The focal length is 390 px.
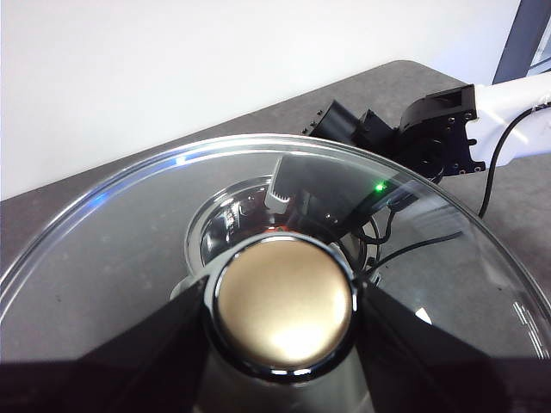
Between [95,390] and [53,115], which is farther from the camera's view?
[53,115]

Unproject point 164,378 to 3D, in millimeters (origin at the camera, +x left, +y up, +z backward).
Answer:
(26, -38, -86)

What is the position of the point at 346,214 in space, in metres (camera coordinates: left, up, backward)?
(-0.041, -0.005, -0.246)

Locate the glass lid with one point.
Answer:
(113, 250)

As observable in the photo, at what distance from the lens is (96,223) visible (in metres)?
0.200

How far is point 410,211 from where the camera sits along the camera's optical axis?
0.236m

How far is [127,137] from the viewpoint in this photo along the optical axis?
84.1 centimetres

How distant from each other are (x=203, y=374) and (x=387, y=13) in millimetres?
1141

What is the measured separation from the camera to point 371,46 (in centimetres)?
109.7

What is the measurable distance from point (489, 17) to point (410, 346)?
155.9 centimetres

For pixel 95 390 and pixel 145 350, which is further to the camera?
pixel 145 350

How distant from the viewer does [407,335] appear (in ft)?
0.290

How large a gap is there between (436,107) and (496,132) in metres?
0.058

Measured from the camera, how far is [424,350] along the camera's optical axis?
0.082 meters

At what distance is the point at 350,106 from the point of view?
1000 millimetres

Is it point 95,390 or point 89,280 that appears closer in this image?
point 95,390

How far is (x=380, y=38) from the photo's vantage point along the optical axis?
3.601 feet

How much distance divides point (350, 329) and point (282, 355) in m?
0.020
